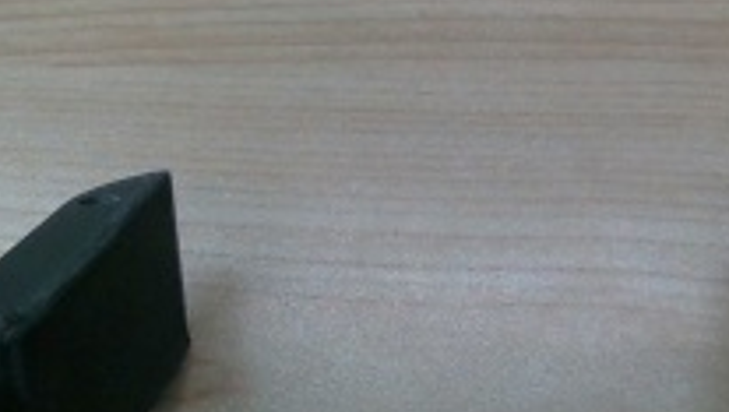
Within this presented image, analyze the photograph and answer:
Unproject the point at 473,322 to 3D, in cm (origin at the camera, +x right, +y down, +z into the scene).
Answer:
(1.5, 1.6, 10.4)

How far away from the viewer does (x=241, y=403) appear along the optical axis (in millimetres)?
102

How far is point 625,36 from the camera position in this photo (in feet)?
0.400

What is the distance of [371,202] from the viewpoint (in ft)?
0.370

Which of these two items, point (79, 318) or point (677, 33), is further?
point (677, 33)

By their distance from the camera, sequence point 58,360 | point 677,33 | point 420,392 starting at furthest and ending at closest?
point 677,33
point 420,392
point 58,360

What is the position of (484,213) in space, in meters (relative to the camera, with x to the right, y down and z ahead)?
(0.018, 0.001, 0.111)

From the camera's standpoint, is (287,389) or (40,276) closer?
(40,276)

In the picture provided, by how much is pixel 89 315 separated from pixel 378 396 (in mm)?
42

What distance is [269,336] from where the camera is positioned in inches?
4.15

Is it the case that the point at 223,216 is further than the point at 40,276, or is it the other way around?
the point at 223,216

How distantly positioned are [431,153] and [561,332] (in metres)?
0.033

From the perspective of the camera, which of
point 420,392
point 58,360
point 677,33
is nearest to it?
point 58,360

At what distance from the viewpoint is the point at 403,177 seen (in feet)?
0.374

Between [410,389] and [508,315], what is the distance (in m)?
0.017

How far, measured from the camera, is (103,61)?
0.415 feet

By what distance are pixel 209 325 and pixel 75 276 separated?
0.038 meters

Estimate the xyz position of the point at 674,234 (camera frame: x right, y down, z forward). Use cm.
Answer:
(4.5, 0.4, 10.7)

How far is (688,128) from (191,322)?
0.257ft

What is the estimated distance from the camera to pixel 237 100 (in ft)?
0.400

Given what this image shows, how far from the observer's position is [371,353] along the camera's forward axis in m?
0.103

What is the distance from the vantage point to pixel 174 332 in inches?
3.79

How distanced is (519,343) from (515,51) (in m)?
0.048
